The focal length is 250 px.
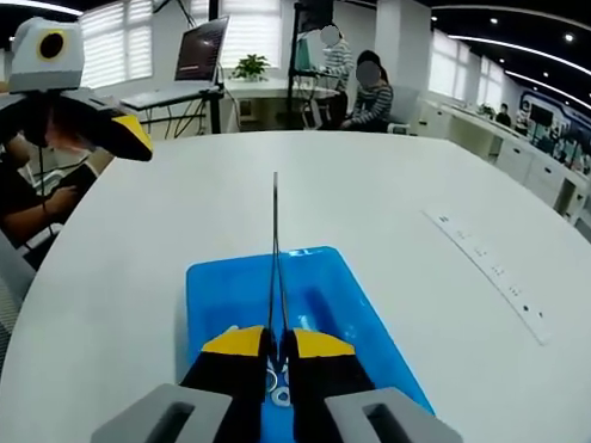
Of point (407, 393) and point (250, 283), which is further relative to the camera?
point (250, 283)

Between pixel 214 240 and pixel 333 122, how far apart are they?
2.22 meters

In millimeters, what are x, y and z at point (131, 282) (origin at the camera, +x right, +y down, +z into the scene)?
(-168, 65, 216)

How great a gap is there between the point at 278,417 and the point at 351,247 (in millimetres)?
206

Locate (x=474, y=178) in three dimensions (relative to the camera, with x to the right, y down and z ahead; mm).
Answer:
(492, -113, 556)

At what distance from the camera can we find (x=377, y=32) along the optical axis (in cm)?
326.9

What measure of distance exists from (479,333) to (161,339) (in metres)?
0.30

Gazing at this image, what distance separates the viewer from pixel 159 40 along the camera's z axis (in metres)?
2.90

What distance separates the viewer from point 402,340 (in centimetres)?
19.2

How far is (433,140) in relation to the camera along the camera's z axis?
0.85 metres

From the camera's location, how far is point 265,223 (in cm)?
32.2

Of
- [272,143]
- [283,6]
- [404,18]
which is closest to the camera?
[272,143]

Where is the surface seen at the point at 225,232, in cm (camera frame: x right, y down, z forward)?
(-8.6, 1.3, 30.1)

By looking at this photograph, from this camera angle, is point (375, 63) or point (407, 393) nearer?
point (407, 393)

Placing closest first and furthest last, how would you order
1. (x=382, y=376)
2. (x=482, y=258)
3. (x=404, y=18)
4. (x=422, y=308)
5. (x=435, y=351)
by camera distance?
1. (x=382, y=376)
2. (x=435, y=351)
3. (x=422, y=308)
4. (x=482, y=258)
5. (x=404, y=18)

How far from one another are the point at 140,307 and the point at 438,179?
1.951 feet

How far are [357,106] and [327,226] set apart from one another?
6.869 feet

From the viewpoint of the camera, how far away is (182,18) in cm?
280.0

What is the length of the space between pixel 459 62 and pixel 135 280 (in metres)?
6.34

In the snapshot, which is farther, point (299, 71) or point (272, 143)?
point (299, 71)

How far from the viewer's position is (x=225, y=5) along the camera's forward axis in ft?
9.39

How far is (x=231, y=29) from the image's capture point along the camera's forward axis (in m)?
3.14

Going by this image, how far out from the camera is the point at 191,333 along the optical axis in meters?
0.14
